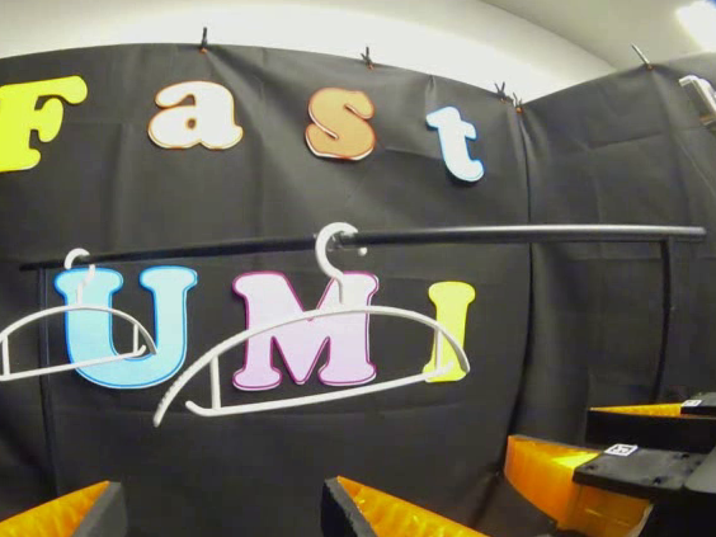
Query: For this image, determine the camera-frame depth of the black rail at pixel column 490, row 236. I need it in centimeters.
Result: 38.7
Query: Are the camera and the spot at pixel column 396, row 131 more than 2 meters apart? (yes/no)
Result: no
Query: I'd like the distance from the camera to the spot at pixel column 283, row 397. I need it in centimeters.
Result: 89.9
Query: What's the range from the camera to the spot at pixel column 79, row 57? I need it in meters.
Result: 0.774
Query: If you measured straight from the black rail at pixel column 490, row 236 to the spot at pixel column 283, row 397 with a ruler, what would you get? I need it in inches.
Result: 27.7
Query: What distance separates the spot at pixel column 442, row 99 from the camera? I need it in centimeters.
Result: 121.7
